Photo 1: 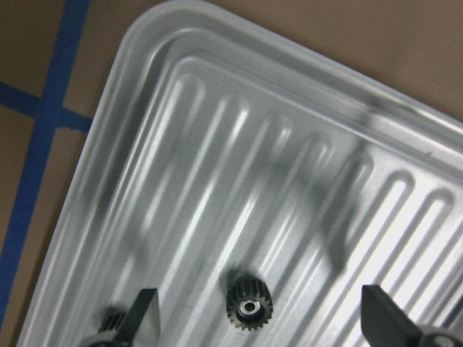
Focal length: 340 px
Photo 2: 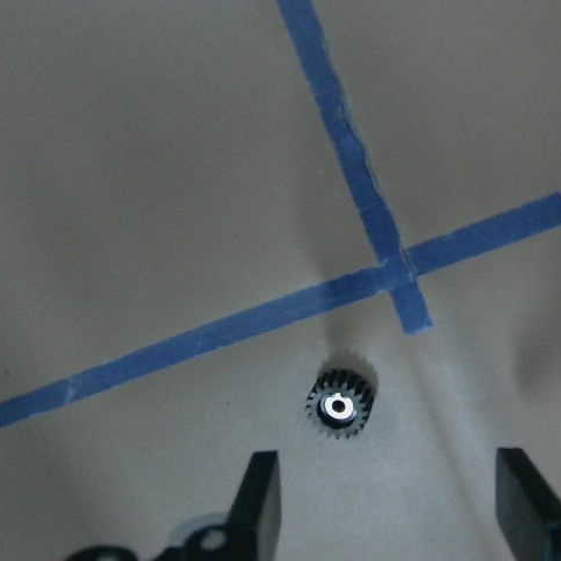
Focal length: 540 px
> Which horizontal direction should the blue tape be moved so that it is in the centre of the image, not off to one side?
Left.
